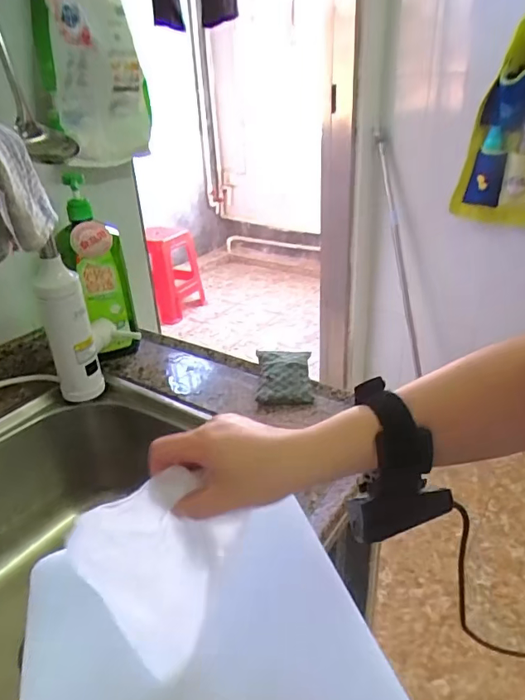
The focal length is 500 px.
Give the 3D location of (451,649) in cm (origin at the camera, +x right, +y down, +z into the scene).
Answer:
(42.5, 67.3, 111.8)

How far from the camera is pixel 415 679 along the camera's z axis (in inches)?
42.60

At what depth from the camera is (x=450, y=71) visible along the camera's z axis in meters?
1.837

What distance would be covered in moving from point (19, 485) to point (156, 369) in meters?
0.248

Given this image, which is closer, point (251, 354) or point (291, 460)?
point (291, 460)

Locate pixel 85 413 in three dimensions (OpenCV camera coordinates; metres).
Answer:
(-0.242, 0.087, 0.680)

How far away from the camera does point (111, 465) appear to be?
73.1 cm

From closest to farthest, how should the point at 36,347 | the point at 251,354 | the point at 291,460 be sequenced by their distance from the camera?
the point at 291,460
the point at 36,347
the point at 251,354

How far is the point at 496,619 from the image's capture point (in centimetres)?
117.5

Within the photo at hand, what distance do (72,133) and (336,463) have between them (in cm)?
62.6

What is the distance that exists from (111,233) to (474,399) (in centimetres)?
57.3

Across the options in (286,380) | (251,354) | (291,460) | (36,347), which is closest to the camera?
(291,460)

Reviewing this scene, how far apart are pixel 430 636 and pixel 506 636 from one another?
17.5 cm

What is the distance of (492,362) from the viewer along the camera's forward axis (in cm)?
33.4

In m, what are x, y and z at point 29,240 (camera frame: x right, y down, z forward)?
(-0.239, -0.112, 0.509)

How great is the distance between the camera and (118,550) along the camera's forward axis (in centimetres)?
35.9

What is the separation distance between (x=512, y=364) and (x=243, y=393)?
0.414 metres

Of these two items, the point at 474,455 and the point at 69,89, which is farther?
the point at 69,89

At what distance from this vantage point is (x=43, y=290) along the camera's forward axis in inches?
24.43

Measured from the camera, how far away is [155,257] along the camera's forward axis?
2609 millimetres

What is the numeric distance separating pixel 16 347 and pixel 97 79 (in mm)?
408

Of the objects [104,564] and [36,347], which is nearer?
[104,564]

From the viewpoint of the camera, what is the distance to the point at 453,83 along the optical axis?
6.168 feet
